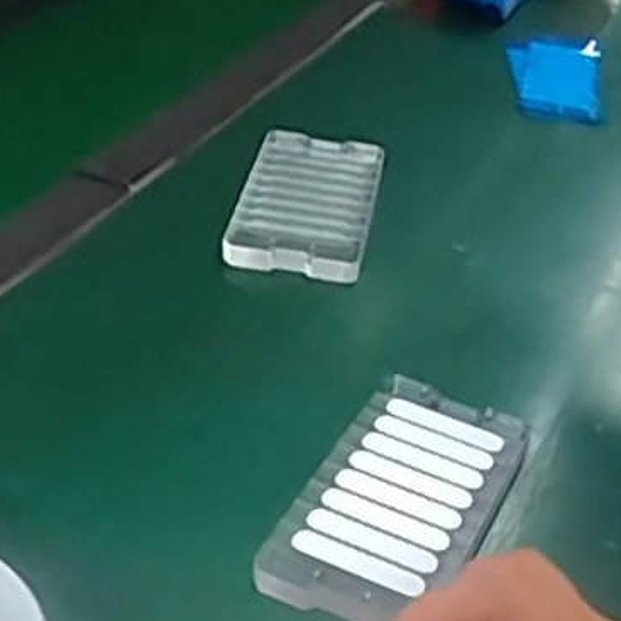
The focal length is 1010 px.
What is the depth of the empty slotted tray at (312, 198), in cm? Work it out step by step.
Endpoints: (238, 195), (372, 218)
Real span ≈ 7.2 cm
Apparent span = √((372 − 238)² + (218 − 195)²) = 136 px
Depth = focal length × real span / apparent span = 1010 × 7.2 / 136 = 53.5 cm
